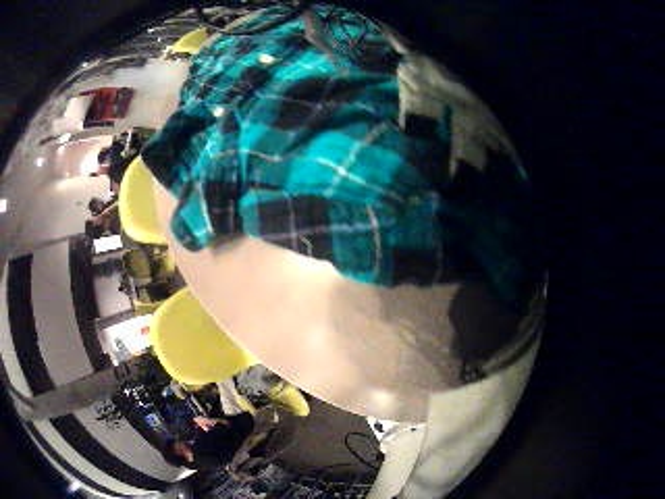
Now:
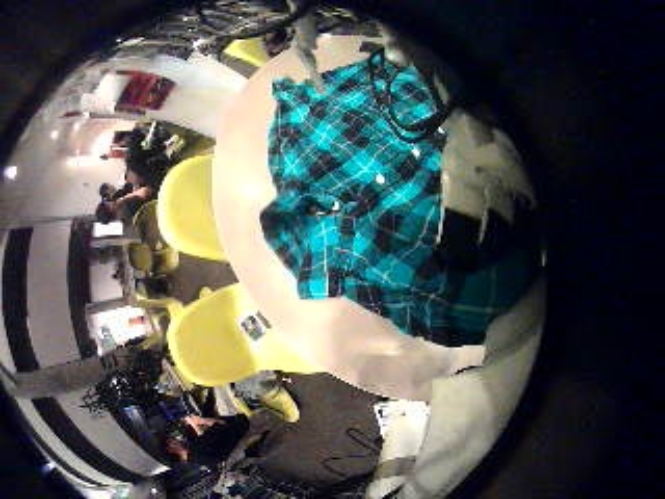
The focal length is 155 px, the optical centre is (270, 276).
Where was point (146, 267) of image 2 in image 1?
[144, 273]
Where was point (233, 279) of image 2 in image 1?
hidden
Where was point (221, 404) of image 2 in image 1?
[226, 403]
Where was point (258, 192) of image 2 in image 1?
hidden
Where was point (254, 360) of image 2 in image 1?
[243, 356]
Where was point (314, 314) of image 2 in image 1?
[229, 279]
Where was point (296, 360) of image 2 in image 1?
hidden
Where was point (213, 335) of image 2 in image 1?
[196, 331]
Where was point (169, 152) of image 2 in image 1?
hidden
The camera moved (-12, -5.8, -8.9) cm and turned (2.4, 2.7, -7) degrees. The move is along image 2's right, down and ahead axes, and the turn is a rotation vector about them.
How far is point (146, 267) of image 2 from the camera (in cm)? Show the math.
Match in image 1: (144, 273)
Lens distortion: too large to triangulate
Depth by eye ≈ 193.6 cm
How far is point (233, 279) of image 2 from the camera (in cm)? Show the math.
Match in image 1: hidden, so can't triangulate
Depth by eye ≈ 155.4 cm
